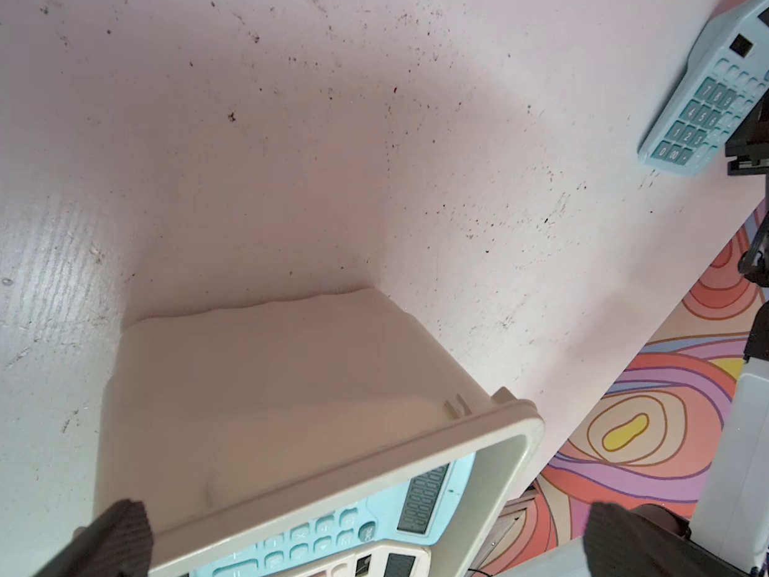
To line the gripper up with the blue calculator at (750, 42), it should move 0.28 m right and 0.10 m up.
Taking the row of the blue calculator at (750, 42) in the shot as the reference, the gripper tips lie below it.
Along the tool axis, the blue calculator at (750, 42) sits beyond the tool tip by 0.31 m.
